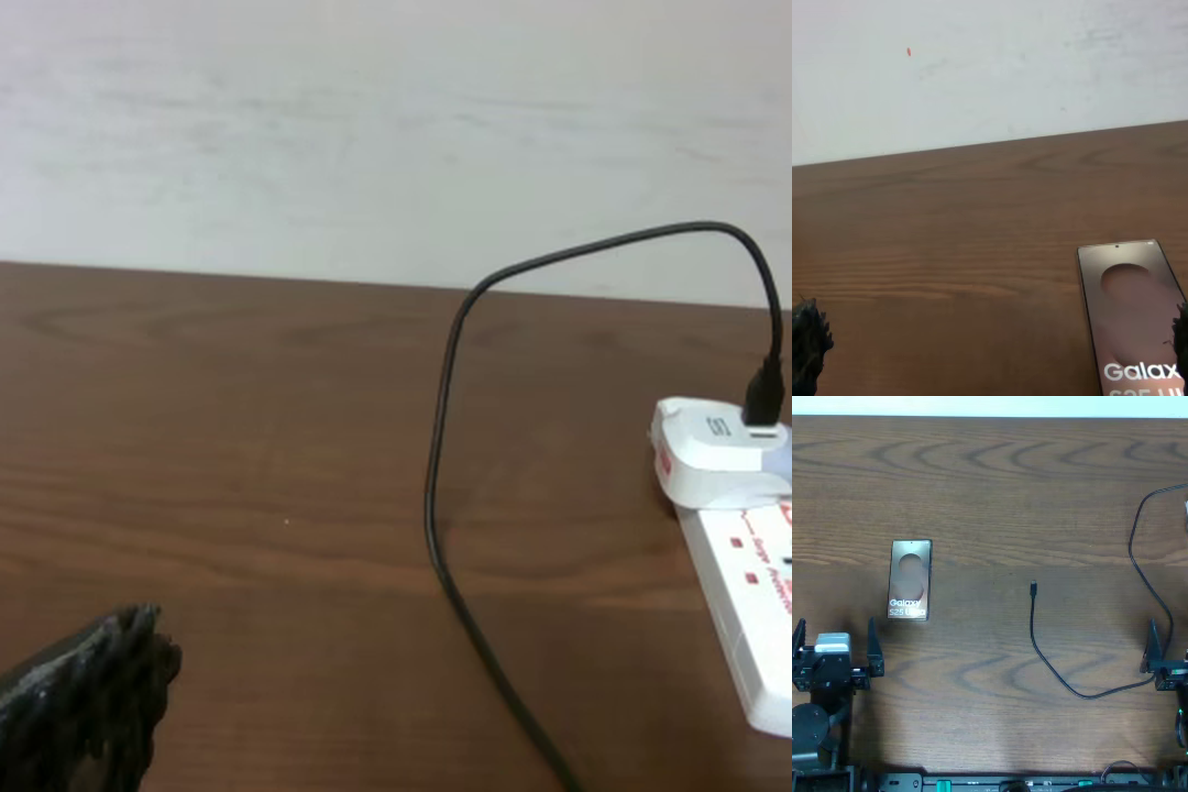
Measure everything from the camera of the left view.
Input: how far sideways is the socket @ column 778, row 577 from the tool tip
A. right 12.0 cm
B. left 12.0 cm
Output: A
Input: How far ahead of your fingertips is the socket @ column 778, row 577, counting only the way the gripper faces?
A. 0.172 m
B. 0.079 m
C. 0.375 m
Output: A
